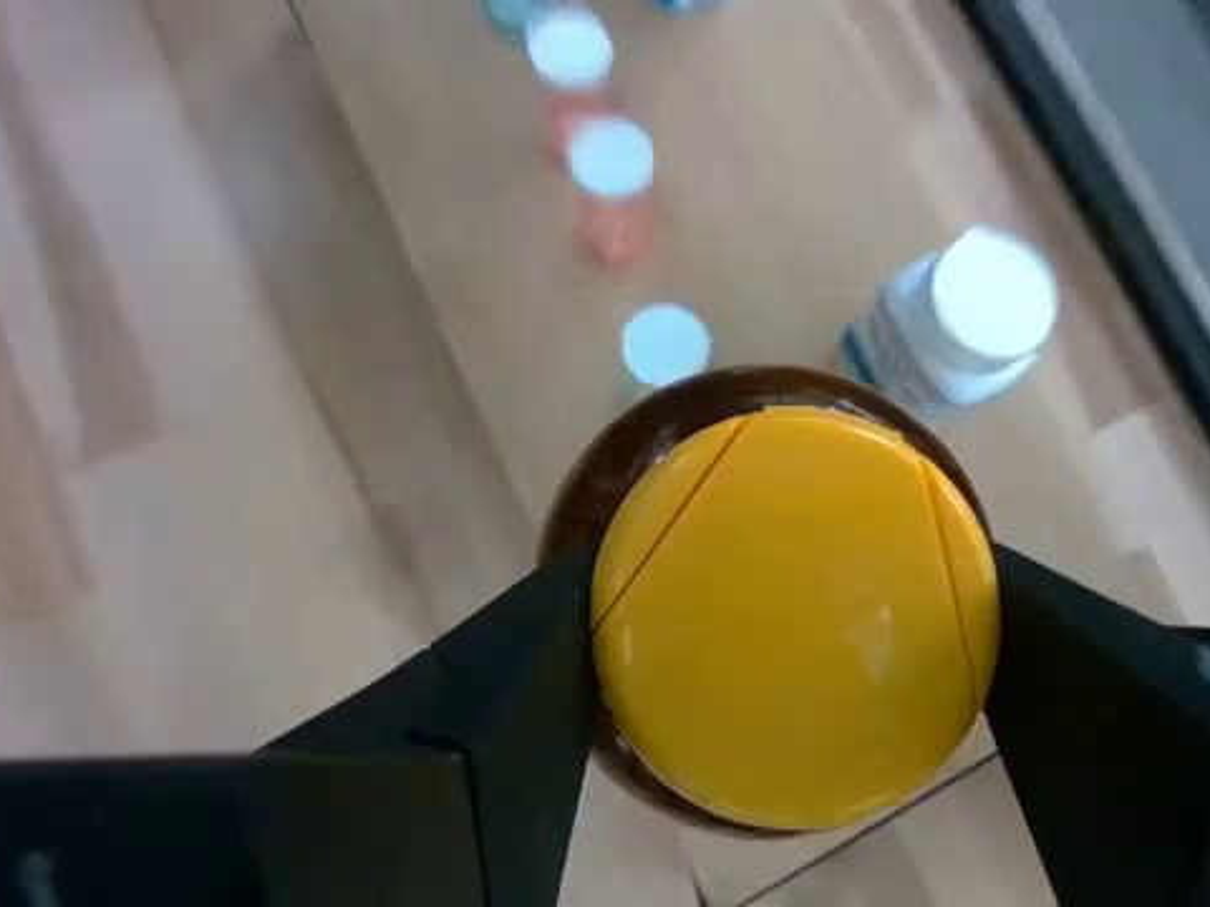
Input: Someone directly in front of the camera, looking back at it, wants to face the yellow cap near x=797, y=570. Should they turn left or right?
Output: left
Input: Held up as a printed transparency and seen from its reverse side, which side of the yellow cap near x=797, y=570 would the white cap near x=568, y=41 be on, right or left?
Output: right
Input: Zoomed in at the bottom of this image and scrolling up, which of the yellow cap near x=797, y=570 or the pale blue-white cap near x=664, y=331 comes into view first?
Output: the yellow cap
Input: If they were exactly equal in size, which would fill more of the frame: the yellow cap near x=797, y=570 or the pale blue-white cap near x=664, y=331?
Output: the yellow cap
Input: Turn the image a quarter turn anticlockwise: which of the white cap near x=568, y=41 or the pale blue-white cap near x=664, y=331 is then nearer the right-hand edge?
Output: the pale blue-white cap
